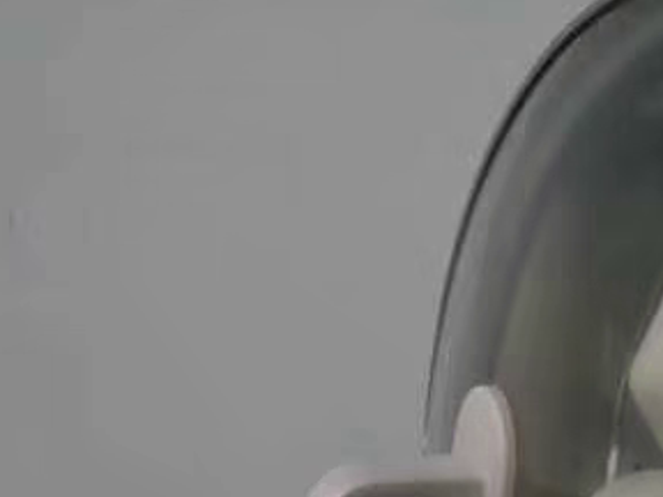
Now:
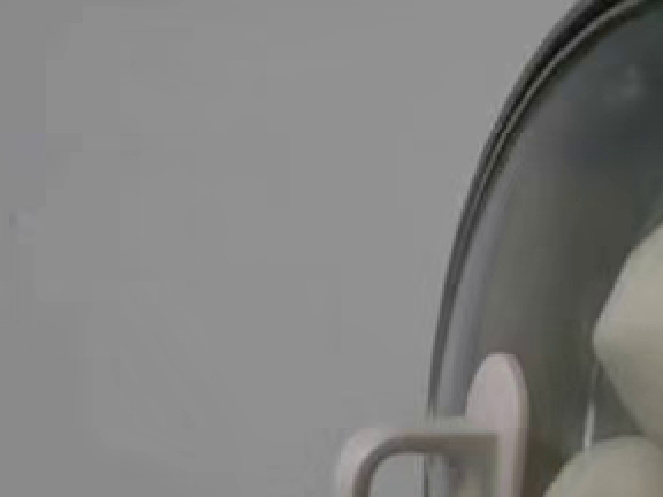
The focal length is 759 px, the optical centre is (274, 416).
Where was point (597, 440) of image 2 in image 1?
[621, 475]
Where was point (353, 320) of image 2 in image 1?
[363, 326]
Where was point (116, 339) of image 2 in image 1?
[117, 346]
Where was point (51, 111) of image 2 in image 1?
[49, 108]
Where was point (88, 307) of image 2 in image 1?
[88, 312]
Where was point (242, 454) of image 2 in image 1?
[249, 464]
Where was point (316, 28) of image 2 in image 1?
[325, 19]
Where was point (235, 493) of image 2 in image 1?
out of view
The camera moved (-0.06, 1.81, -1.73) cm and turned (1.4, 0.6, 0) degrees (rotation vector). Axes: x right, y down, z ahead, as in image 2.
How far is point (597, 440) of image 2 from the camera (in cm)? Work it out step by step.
In image 1: (621, 475)
Lens distortion: small
Without the rotation = (621, 475) rotated by (-1.4, -0.6, 0) degrees = (612, 493)
Disparity in y = 493 - 440 = 53 px
Pixels from centre = 493 - 416 = 77 px
Depth = (focal length · move down - pixels from centre · move ahead) / disparity = (759 · 1.81 - 77 · (-1.73)) / 53 = (1373.79 - (-133.21)) / 53 = 1507 / 53 = 28.4 cm
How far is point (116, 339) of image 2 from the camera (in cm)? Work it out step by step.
In image 1: (117, 346)
Lens distortion: small
Without the rotation = (117, 346) rotated by (-1.4, -0.6, 0) degrees = (109, 365)
Disparity in y = 365 - 339 = 26 px
Pixels from centre = 365 - 416 = -51 px
Depth = (focal length · move down - pixels from centre · move ahead) / disparity = (759 · 1.81 - (-51) · (-1.73)) / 26 = (1373.79 - 88.23) / 26 = 1285.56 / 26 = 49.4 cm
